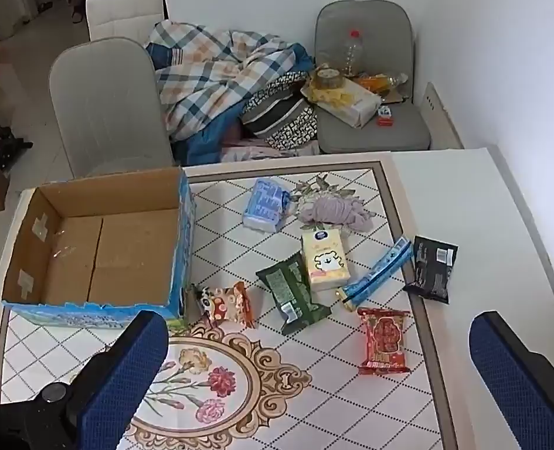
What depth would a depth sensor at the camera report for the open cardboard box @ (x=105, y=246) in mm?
626
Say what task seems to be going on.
Probably packing or unpacking items with a box
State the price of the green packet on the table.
Can't tell from the photo
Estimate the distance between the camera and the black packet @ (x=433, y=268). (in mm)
566
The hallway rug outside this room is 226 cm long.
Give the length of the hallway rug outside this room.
226 cm
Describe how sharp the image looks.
Slightly soft, small print unreadable
